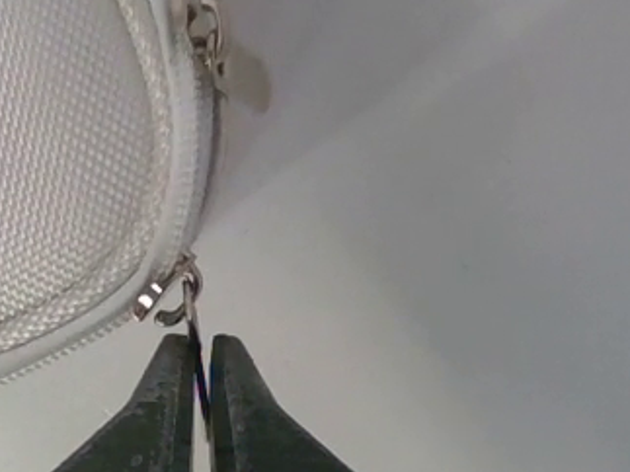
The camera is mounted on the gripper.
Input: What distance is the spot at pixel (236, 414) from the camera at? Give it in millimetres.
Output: 102 millimetres
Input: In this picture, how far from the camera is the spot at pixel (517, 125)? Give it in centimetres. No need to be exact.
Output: 23 centimetres
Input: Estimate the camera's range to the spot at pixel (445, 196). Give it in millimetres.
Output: 229 millimetres
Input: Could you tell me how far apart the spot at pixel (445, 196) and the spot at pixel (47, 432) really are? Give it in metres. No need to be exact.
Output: 0.12 metres
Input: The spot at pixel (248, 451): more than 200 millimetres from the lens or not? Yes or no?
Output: no
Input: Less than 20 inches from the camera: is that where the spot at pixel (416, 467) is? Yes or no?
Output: yes
